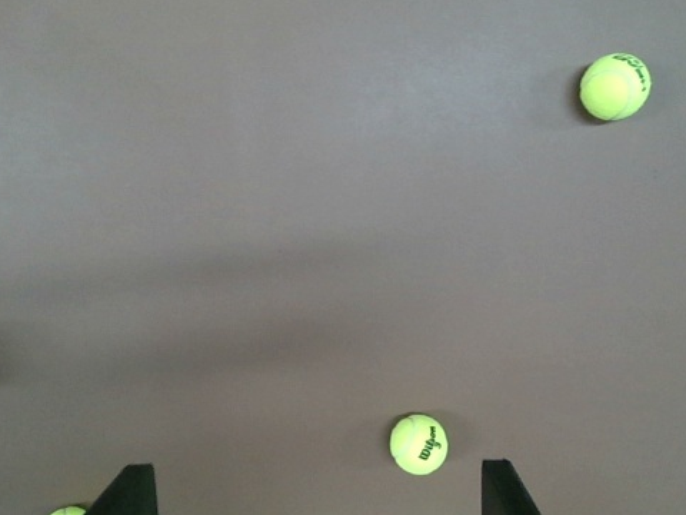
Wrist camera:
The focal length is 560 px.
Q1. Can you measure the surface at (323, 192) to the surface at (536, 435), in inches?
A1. 15.5 in or so.

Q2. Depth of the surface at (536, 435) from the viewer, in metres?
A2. The camera is 0.668 m from the surface at (536, 435).

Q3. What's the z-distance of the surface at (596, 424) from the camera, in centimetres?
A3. Close to 66.1 cm.

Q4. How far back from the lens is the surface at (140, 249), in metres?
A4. I'd estimate 0.650 m.

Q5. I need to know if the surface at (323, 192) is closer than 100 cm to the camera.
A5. Yes.

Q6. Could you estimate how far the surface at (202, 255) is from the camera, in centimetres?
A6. I'd estimate 64.8 cm.

